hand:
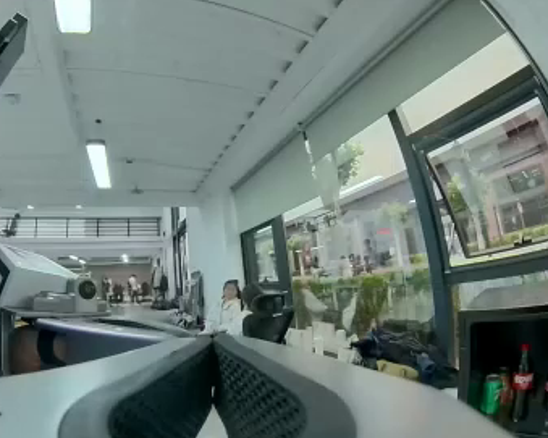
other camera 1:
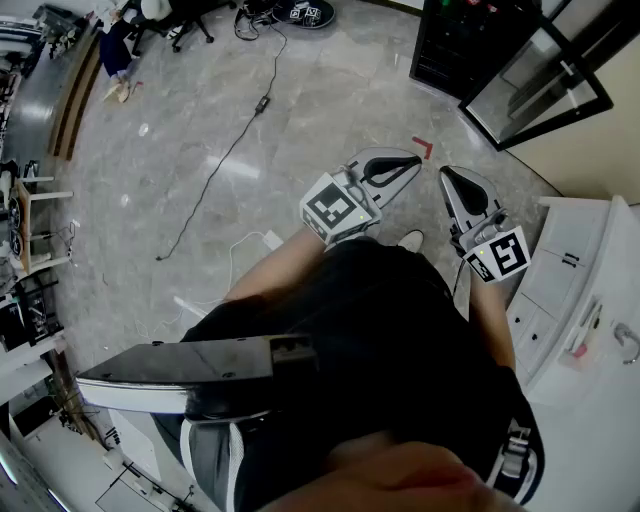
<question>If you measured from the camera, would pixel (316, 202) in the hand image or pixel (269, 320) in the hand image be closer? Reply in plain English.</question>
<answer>That would be pixel (269, 320) in the hand image.</answer>
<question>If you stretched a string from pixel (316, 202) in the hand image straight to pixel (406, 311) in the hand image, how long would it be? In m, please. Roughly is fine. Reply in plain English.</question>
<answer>Around 1.1 m.</answer>
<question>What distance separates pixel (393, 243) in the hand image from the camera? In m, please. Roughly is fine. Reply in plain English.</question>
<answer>Pixel (393, 243) in the hand image sits about 1.7 m away.</answer>
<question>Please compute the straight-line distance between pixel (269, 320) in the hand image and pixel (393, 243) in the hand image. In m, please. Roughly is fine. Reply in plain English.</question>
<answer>I get 1.1 m.</answer>
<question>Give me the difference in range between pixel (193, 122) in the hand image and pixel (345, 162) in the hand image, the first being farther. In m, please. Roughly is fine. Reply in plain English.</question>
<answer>The gap is 0.4 m.</answer>
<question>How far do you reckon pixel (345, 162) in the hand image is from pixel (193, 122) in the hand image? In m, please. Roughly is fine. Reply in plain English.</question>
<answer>About 1.6 m.</answer>
